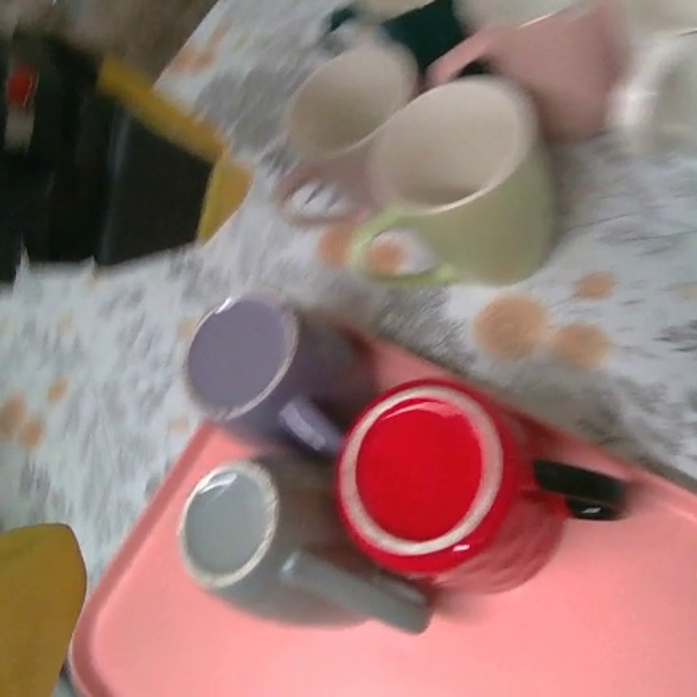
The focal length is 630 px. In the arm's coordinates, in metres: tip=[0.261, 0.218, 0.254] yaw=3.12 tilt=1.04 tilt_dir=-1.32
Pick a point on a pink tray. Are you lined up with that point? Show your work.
Pink tray: at (612, 620)
Where the gripper would land if lowered vertically: (608, 636)
Gap right in the picture ~ 0.003 m
Gap up in the picture ~ 0.006 m
Picture right, in the arm's axes = (cos(yaw), sin(yaw)) = (cos(3.12), sin(3.12)) = (-1.000, 0.022)
Picture up, in the arm's axes = (-sin(yaw), cos(yaw)) = (-0.022, -1.000)
Move = gap right * picture right + gap up * picture up = 0.003 * (-1.000, 0.022) + 0.006 * (-0.022, -1.000) = (-0.003, -0.006) m
Target = tip + move = (0.261, 0.218) + (-0.003, -0.006) = (0.258, 0.212) m
Distance to move = sqrt((-0.003)**2 + (-0.006)**2) = 0.007 m
Lined up (within 0.02 m)? 0.007 < 0.02, so yes
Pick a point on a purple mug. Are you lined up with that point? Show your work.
Purple mug: at (274, 375)
Where the gripper would land if lowered vertically: (608, 636)
Gap right in the picture ~ -0.126 m
Gap up in the picture ~ 0.117 m
Picture right, in the arm's axes = (cos(yaw), sin(yaw)) = (cos(3.12), sin(3.12)) = (-1.000, 0.022)
Picture up, in the arm's axes = (-sin(yaw), cos(yaw)) = (-0.022, -1.000)
Move = gap right * picture right + gap up * picture up = -0.126 * (-1.000, 0.022) + 0.117 * (-0.022, -1.000) = (0.123, -0.120) m
Target = tip + move = (0.261, 0.218) + (0.123, -0.120) = (0.384, 0.098) m
Distance to move = sqrt(0.123**2 + (-0.120)**2) = 0.172 m
Lined up (within 0.02 m)? 0.172 >= 0.02, so no
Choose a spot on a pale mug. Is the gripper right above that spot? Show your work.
Pale mug: at (460, 175)
Where the gripper would land if lowered vertically: (608, 636)
Gap right in the picture ~ -0.031 m
Gap up in the picture ~ 0.244 m
Picture right, in the arm's axes = (cos(yaw), sin(yaw)) = (cos(3.12), sin(3.12)) = (-1.000, 0.022)
Picture up, in the arm's axes = (-sin(yaw), cos(yaw)) = (-0.022, -1.000)
Move = gap right * picture right + gap up * picture up = -0.031 * (-1.000, 0.022) + 0.244 * (-0.022, -1.000) = (0.026, -0.245) m
Target = tip + move = (0.261, 0.218) + (0.026, -0.245) = (0.287, -0.027) m
Distance to move = sqrt(0.026**2 + (-0.245)**2) = 0.246 m
Lined up (within 0.02 m)? 0.246 >= 0.02, so no
